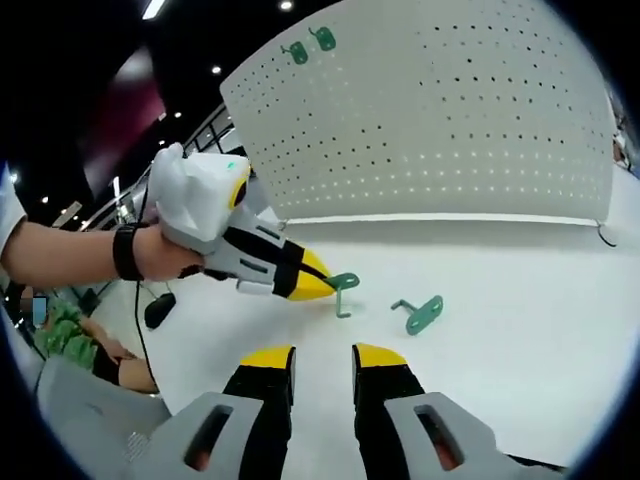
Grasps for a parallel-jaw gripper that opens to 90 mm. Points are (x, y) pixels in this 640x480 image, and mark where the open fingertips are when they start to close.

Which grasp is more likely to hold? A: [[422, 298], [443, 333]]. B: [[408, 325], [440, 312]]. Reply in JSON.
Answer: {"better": "A", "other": "too_narrow"}

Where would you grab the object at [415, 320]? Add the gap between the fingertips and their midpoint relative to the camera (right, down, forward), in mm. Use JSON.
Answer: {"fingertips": [[414, 309], [436, 329]], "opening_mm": 33, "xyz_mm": [92, 65, 169]}

